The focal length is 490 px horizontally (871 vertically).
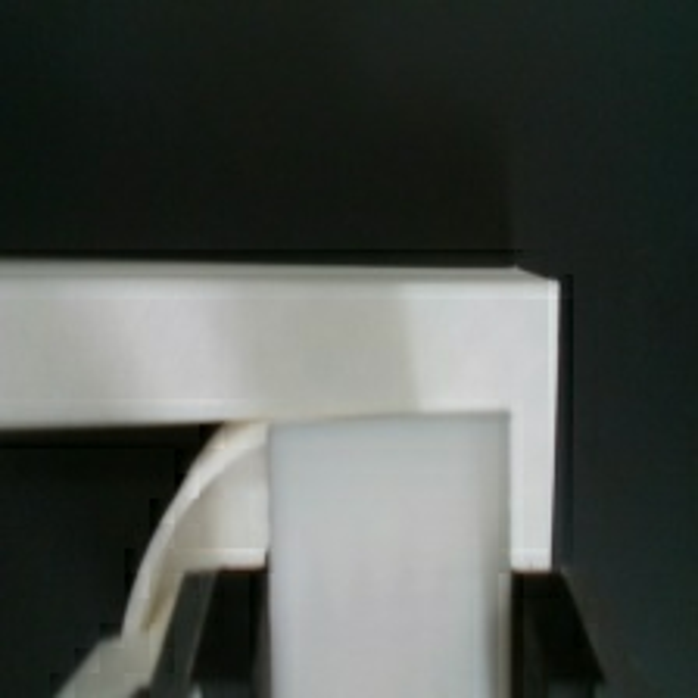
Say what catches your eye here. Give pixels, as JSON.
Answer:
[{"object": "white stool leg", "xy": [391, 531]}]

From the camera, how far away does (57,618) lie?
0.520ft

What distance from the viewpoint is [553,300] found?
137 mm

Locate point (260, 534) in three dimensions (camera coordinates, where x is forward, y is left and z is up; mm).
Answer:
(153, 29, -33)

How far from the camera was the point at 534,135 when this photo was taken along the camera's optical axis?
162 mm

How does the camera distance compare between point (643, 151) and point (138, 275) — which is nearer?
point (138, 275)

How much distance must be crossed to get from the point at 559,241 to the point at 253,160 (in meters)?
0.10

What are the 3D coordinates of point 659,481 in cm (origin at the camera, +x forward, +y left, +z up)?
(18.0, -11.1, -2.8)

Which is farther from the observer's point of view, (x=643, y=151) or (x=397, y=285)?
(x=643, y=151)

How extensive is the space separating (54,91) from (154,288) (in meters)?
0.05

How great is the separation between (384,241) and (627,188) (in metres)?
0.08

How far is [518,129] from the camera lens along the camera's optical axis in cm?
16.2

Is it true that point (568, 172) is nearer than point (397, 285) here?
No

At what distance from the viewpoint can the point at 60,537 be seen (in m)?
0.16

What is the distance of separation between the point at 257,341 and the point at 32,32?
0.09 metres

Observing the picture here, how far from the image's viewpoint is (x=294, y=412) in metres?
0.13

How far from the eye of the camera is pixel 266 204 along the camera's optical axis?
15.4 cm

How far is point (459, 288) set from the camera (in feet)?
0.44
